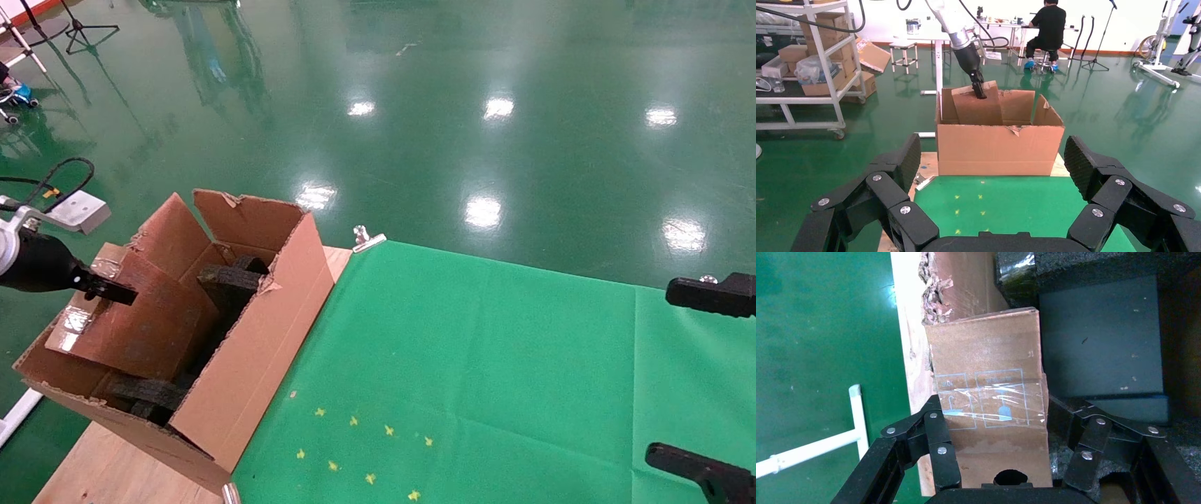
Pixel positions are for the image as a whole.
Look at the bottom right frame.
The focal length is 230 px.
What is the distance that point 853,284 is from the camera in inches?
18.22

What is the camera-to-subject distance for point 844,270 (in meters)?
0.463

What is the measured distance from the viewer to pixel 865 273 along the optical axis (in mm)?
451

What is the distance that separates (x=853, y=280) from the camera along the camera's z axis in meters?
0.462

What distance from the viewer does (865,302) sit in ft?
1.514
